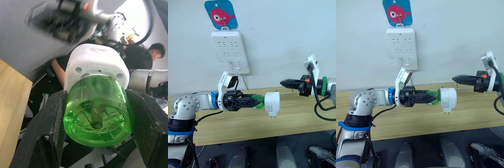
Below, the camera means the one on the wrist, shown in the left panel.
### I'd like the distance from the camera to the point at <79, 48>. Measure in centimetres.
12.0

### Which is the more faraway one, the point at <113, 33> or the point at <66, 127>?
point at <113, 33>

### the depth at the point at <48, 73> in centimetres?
87.4

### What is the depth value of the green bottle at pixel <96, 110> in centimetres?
8.1

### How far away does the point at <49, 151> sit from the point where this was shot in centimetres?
6.1

